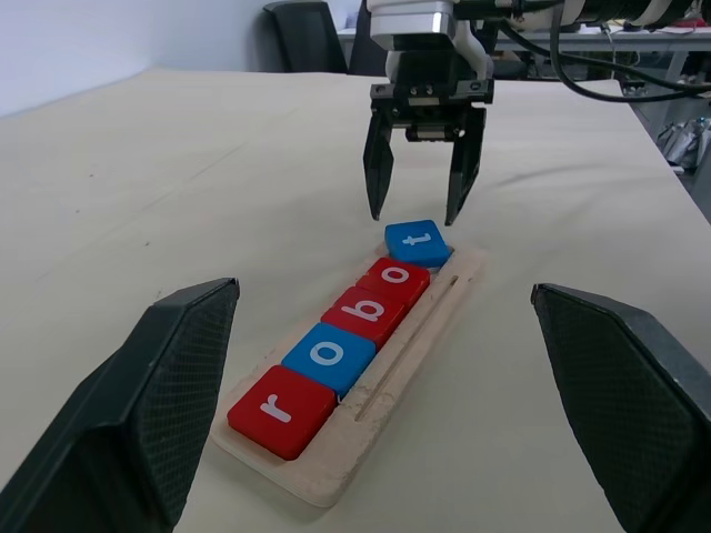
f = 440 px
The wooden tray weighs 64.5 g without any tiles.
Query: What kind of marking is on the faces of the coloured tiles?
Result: Each tile has a white lowercase letter on it.
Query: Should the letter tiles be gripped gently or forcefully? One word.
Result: Gently
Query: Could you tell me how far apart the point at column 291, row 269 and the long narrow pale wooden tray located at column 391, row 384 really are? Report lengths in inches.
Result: 4.7 inches
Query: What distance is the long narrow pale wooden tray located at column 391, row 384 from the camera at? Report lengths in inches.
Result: 7.4 inches
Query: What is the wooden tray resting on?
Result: The wooden tray is on a large pale tabletop.
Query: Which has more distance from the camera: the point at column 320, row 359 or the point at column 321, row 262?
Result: the point at column 321, row 262
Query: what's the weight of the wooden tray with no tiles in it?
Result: 64.5 g
